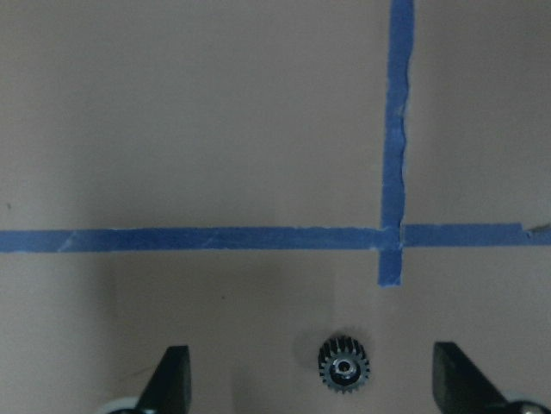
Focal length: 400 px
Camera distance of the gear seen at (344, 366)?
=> 6.9 inches or so.
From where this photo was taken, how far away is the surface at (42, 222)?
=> That's 6.8 inches.
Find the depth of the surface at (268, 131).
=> Estimated at 6.5 inches.
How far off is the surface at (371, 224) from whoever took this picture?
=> Looks like 6.7 inches.
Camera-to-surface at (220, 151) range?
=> The depth is 6.5 inches.
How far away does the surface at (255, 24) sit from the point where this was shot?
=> I'd estimate 6.2 inches.
